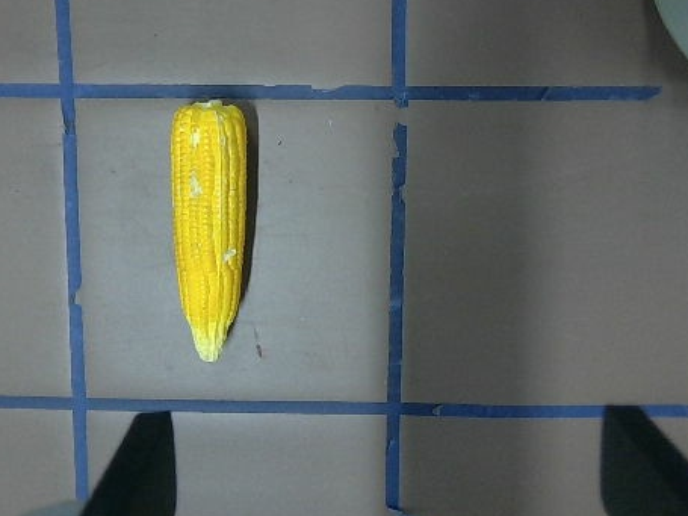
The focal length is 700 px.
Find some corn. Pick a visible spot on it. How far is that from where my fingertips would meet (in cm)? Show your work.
Where the fingertips would meet: pixel (382, 425), depth ≈ 16.0 cm
Corn: pixel (207, 152), depth ≈ 45.7 cm
Forward = object depth - fingertip depth = 45.7 - 16.0 = 29.7 cm
Right of the fingertips ≈ -9.0 cm
Down from the fingertips ≈ -7.2 cm
Straight-line distance = √(forward² + right² + down²) = √(29.7² + (-9.0)² + (-7.2)²) = 31.9 cm
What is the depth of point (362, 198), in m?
0.51
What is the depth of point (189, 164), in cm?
45.9
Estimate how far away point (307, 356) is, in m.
0.53
